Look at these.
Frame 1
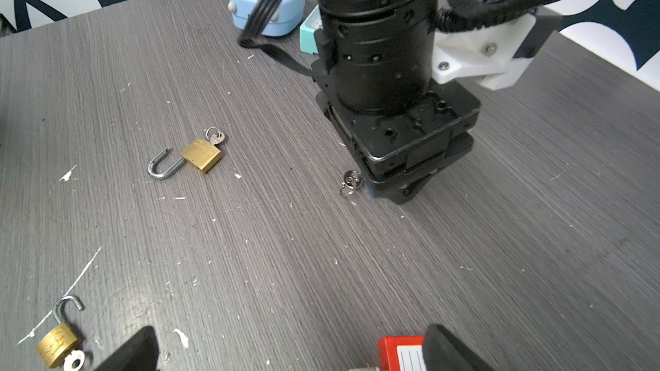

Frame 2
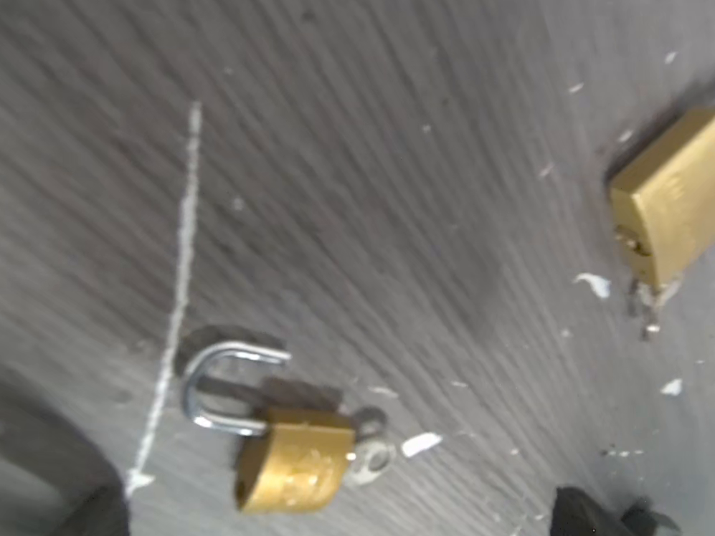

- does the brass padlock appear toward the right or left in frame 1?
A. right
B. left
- B.
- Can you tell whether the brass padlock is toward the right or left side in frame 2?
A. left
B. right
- B.
